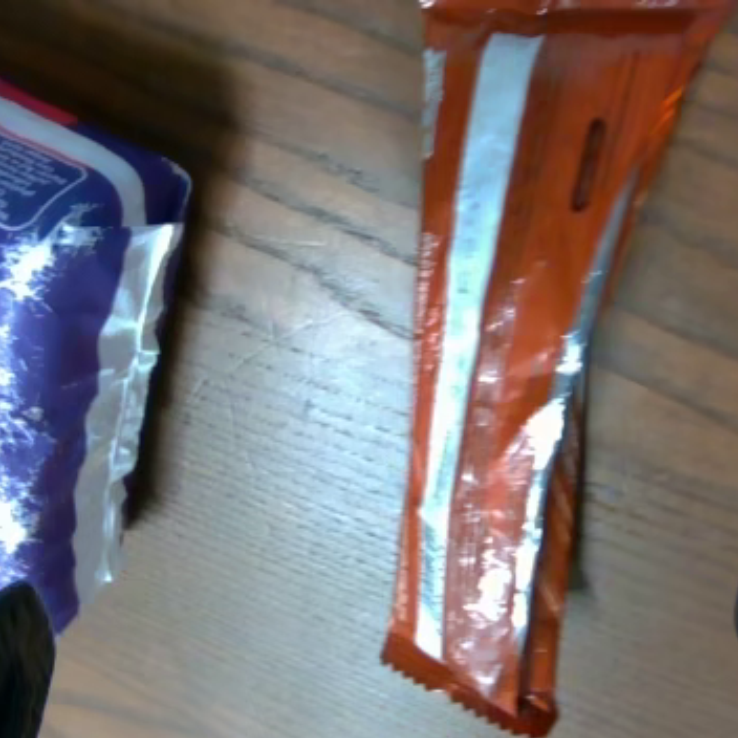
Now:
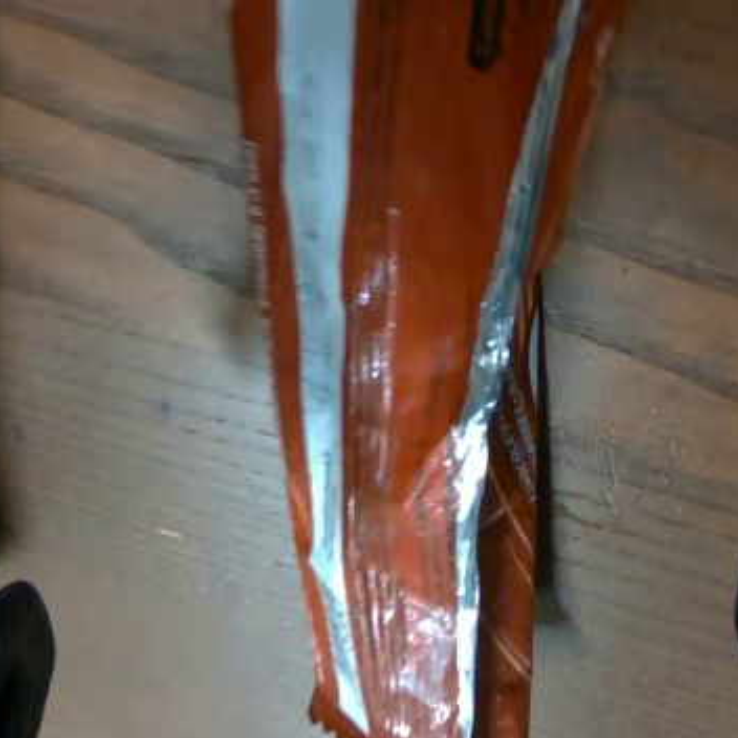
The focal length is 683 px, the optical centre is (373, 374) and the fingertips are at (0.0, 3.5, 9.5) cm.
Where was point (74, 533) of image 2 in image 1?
[209, 502]
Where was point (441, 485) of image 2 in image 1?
[528, 447]
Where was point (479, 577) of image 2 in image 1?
[542, 519]
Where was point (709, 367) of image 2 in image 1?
[696, 397]
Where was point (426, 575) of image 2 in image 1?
[508, 513]
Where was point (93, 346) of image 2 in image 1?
[263, 357]
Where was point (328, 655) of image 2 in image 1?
[414, 593]
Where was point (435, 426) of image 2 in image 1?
[528, 409]
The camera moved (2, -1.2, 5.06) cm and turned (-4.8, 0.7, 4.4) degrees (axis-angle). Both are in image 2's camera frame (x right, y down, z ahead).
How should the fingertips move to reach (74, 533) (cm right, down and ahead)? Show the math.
Match in image 1: (209, 502)
Lens distortion: small
Without the rotation = (209, 502) rotated by (4.8, -0.7, -4.4) degrees = (210, 456)
Disparity in x = 210 - 74 = 136 px
Pixels from centre = 210 - 373 = -163 px
Depth = (focal length * move right - pixels from centre * move ahead) / disparity = (683 * 2 - (-163) * 5.06) / 136 = (1366 - (-824.78)) / 136 = 2190.78 / 136 = 16.1 cm
Right of the camera = (x - centre x) * depth / focal length = (74 - 373) * 16.1 / 683 = -7.0 cm
Down from the camera = (y - centre y) * depth / focal length = (533 - 374) * 16.1 / 683 = 3.7 cm
From the fingertips = (right, down, depth) - fingertips = (-7.0, 3.7, 16.1) - (0.0, 3.5, 9.5) = (-7.0, 0.2, 6.6) cm
Between the fingers? no
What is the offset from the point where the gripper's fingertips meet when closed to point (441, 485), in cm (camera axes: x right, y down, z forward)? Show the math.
Match in image 1: (528, 447)
Lens distortion: small
Without the rotation = (528, 447) rotated by (4.8, -0.7, -4.4) degrees = (521, 378)
Disparity in y = 378 - 485 = -107 px
Pixels from centre = 378 - 374 = 4 px
Depth = (focal length * move down - pixels from centre * move ahead) / disparity = (683 * (-1.2) - 4 * 5.06) / (-107) = (-819.6 - 20.24) / (-107) = -839.84 / (-107) = 7.8 cm
Right of the camera = (x - centre x) * depth / focal length = (441 - 373) * 7.8 / 683 = 0.8 cm
Down from the camera = (y - centre y) * depth / focal length = (485 - 374) * 7.8 / 683 = 1.3 cm
From the fingertips = (right, down, depth) - fingertips = (0.8, 1.3, 7.8) - (0.0, 3.5, 9.5) = (0.8, -2.2, -1.7) cm
Between the fingers? no
